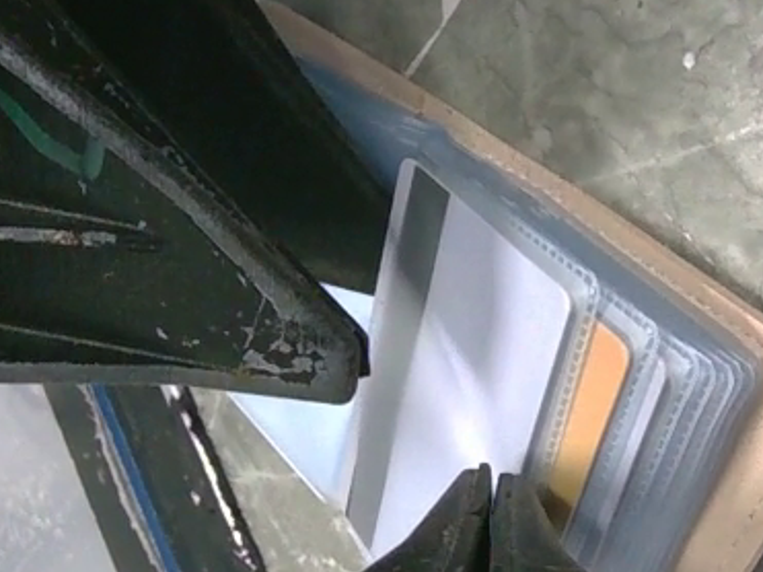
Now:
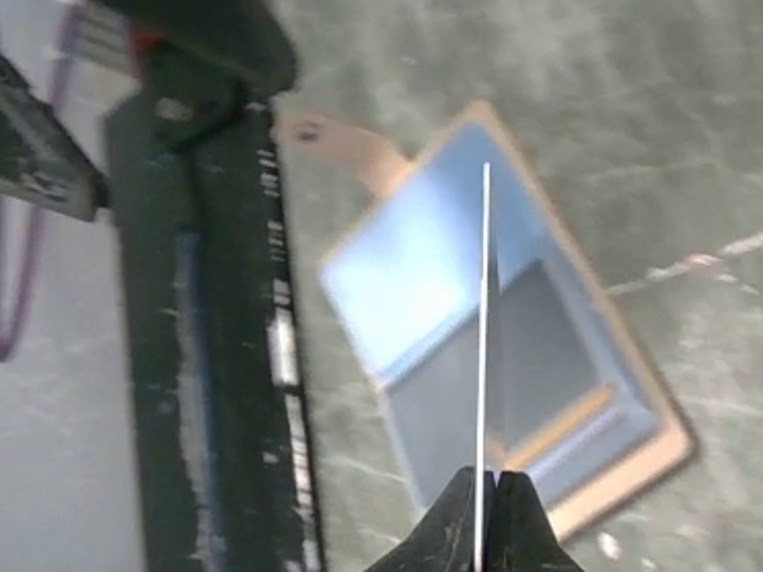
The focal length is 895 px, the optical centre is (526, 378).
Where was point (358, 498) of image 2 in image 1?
[280, 516]
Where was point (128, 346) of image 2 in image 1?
[57, 417]
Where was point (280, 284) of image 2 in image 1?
hidden
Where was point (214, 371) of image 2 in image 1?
[122, 412]
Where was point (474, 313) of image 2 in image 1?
hidden
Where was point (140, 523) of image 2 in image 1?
out of view
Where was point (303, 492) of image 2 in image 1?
[234, 528]
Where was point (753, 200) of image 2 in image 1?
out of view
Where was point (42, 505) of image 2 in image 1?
out of view
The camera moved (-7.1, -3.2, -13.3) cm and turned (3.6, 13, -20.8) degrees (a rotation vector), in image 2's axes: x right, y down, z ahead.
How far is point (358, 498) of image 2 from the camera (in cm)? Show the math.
Same point in image 1: (280, 516)
Lens distortion: small
Corrected for the turn = (280, 516) rotated by (-3.6, -13, 20.8) degrees = (-6, 443)
Disparity in x = -6 - 358 = -364 px
Pixels from centre = -6 - 526 = -532 px
Depth = (focal length × move right - pixels from centre × move ahead) / disparity = (895 × (-7.1) - (-532) × (-13.3)) / (-364) = (-6354.5 - 7075.6) / (-364) = -13430.1 / (-364) = 36.9 cm
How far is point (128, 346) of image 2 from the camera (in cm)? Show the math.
Same point in image 1: (57, 417)
Lens distortion: small
Corrected for the turn = (57, 417) rotated by (-3.6, -13, 20.8) degrees = (-227, 246)
Disparity in x = -227 - 128 = -355 px
Pixels from centre = -227 - 526 = -753 px
Depth = (focal length × move right - pixels from centre × move ahead) / disparity = (895 × (-7.1) - (-753) × (-13.3)) / (-355) = (-6354.5 - 10014.9) / (-355) = -16369.4 / (-355) = 46.1 cm
